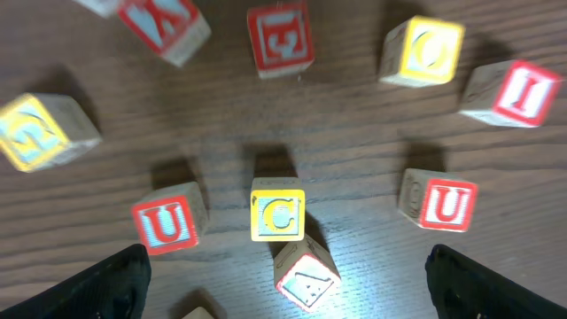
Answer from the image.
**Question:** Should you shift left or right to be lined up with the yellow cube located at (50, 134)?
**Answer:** left

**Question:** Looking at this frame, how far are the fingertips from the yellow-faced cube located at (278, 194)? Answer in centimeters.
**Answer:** 6.4 centimeters

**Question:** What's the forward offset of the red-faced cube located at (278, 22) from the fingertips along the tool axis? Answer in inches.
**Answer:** 3.5 inches

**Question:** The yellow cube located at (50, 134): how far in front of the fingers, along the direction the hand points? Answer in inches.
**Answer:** 2.5 inches

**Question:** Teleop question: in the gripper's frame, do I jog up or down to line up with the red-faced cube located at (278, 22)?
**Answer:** up

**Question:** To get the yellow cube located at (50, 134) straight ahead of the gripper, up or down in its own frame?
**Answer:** up

